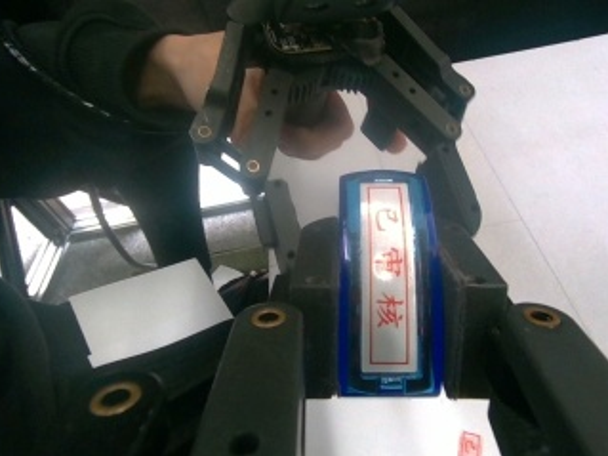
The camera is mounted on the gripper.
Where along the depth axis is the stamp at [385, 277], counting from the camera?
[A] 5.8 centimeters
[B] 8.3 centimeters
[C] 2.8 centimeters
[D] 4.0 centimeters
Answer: B
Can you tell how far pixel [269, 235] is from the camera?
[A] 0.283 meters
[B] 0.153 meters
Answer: B
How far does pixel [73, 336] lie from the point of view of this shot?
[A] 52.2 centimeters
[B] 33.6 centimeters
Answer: B
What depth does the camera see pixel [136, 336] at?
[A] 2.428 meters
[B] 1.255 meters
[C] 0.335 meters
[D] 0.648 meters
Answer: C
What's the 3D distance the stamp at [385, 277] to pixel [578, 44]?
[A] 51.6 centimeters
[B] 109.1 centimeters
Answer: A
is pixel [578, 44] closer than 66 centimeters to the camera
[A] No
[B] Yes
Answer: B
